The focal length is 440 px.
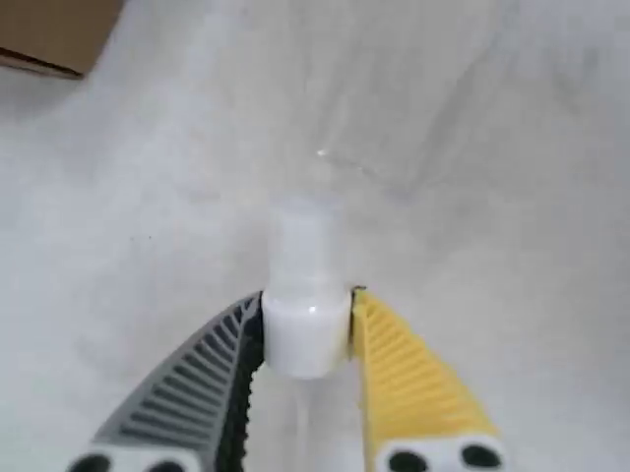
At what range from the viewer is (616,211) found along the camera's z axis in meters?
0.132

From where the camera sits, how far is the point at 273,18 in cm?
15.5

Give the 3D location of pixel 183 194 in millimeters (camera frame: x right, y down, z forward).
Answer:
(-52, -17, 172)

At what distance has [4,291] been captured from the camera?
0.199 meters

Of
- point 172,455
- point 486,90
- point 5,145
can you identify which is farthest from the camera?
point 5,145

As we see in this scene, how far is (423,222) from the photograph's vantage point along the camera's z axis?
147 mm

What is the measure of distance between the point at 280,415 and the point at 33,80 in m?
0.170

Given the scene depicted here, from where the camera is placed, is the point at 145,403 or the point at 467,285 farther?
the point at 467,285

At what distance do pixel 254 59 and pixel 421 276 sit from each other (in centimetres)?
9.6

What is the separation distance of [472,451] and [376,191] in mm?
91

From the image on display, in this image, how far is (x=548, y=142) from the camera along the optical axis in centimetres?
13.6

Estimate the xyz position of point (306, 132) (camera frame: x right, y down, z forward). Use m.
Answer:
(-0.004, -0.037, 0.155)

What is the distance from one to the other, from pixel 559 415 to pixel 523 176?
0.076 metres

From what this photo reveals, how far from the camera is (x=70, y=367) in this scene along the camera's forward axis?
0.192 metres

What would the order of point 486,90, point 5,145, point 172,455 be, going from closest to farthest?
point 172,455
point 486,90
point 5,145

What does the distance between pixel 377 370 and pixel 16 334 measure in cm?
18.0

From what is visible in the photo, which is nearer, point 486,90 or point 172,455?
point 172,455

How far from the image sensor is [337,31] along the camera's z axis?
0.149 meters

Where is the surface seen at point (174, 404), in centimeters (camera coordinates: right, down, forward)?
(-2.8, 3.3, 8.8)

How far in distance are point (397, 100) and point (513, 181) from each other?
0.045 meters

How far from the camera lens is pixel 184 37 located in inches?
6.47

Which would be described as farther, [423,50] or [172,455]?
[423,50]

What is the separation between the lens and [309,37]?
0.152m
